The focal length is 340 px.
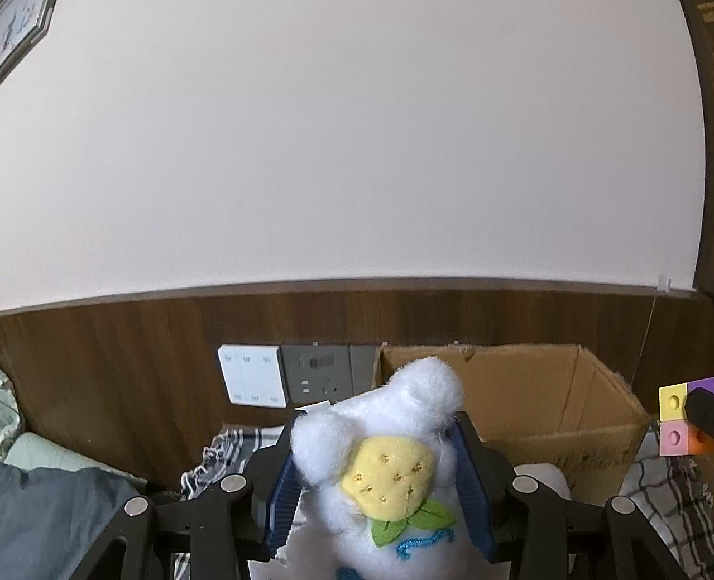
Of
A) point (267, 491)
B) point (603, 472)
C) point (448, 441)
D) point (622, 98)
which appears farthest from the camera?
point (622, 98)

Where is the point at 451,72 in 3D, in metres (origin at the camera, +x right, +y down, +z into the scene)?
(0.106, -0.263, 0.341)

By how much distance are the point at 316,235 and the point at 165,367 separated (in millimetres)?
308

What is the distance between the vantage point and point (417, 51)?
1.107 ft

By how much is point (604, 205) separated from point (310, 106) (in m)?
0.39

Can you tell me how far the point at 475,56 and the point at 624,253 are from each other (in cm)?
32.7

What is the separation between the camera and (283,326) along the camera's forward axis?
0.42 m

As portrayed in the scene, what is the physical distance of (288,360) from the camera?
0.42 m

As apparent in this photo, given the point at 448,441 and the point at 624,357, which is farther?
the point at 624,357

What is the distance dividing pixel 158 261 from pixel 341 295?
29.5 cm

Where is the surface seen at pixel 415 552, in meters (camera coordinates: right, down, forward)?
(0.014, 0.067, 0.069)

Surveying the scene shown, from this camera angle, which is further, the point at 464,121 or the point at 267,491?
the point at 464,121

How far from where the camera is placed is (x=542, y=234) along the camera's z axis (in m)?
0.38

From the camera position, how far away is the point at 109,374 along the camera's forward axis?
19.44 inches

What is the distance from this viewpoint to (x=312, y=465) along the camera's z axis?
0.09 metres

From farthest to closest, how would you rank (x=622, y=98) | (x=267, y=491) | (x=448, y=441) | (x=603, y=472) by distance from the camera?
1. (x=622, y=98)
2. (x=603, y=472)
3. (x=448, y=441)
4. (x=267, y=491)

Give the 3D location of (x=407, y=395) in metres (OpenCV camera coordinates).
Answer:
(0.015, 0.032, 0.100)

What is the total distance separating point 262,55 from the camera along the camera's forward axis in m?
0.36

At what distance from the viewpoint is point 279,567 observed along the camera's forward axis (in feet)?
0.27

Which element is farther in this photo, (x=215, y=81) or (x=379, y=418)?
(x=215, y=81)

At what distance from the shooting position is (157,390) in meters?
0.48

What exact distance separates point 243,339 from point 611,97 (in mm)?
594

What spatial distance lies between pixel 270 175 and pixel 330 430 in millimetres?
379
